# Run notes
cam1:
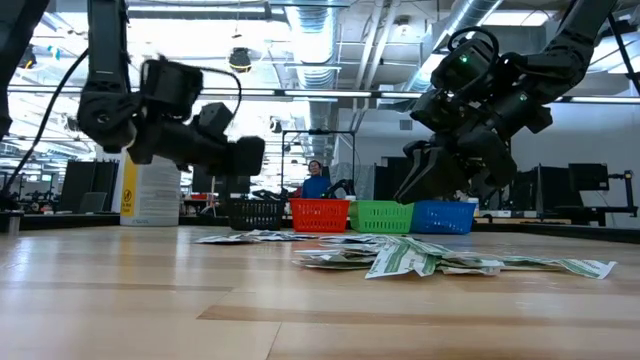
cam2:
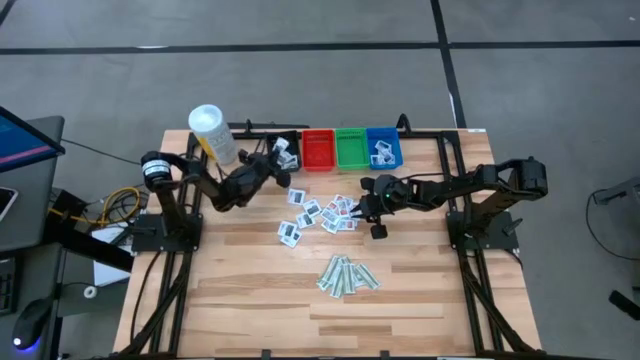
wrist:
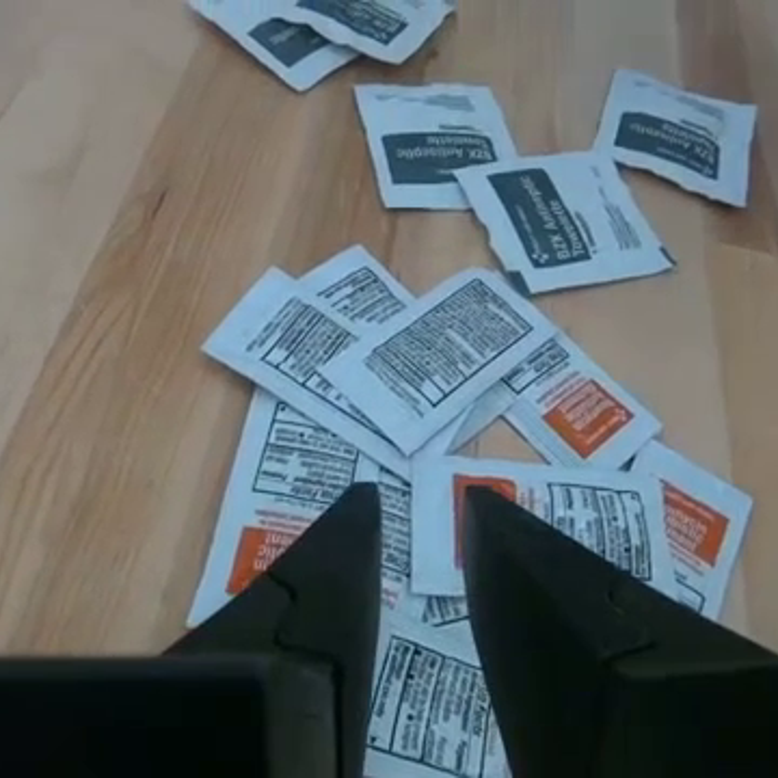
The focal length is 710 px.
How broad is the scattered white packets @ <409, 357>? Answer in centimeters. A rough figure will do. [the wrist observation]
Roughly 3 cm.
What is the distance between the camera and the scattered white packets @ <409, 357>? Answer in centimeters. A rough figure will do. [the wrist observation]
Roughly 18 cm.
